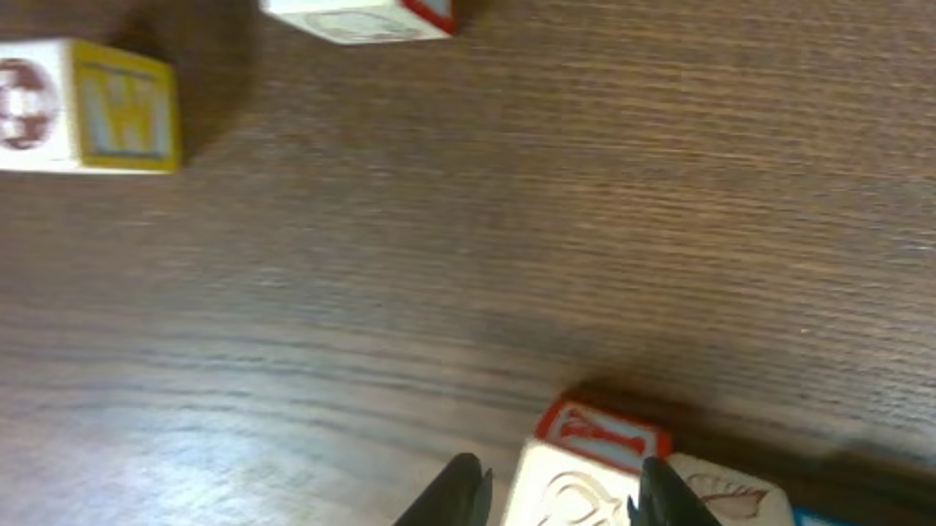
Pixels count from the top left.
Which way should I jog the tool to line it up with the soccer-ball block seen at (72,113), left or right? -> left
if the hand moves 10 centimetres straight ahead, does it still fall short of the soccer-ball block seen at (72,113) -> nope
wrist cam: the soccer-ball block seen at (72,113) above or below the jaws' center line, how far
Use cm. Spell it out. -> up: four centimetres
